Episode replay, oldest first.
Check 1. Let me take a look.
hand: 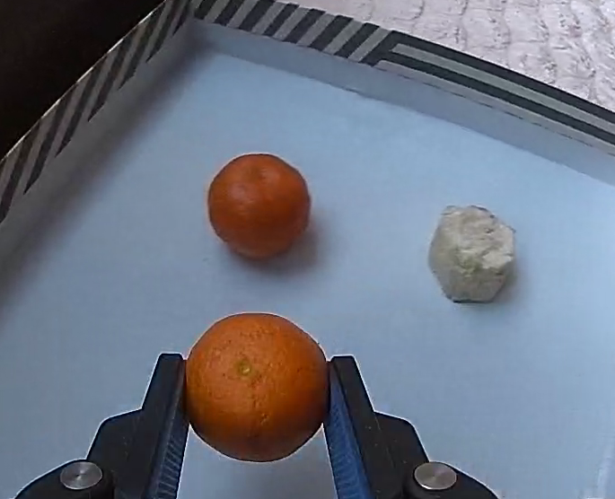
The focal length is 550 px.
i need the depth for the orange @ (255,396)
Around 4.0 inches.
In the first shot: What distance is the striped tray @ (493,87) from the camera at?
Around 8.5 inches.
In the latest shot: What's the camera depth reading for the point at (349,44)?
Around 8.9 inches.
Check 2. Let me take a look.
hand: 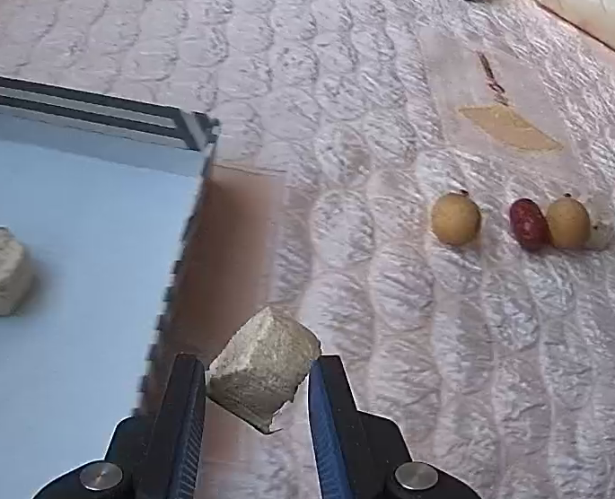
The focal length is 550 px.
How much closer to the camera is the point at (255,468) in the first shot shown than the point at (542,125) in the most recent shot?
7.7 inches.
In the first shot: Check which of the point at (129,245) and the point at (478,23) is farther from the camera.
The point at (478,23).
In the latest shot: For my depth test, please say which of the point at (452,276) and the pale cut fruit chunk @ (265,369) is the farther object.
The point at (452,276).
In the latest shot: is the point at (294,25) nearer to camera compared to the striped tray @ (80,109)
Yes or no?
No.
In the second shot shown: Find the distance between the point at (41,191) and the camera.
Around 8.5 inches.
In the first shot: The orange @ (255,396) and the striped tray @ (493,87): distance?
Around 6.8 inches.
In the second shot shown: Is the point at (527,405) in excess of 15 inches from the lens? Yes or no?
No.
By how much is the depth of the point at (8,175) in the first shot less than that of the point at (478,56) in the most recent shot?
8.3 inches.
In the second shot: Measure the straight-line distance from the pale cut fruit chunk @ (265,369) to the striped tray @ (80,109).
Around 6.0 inches.
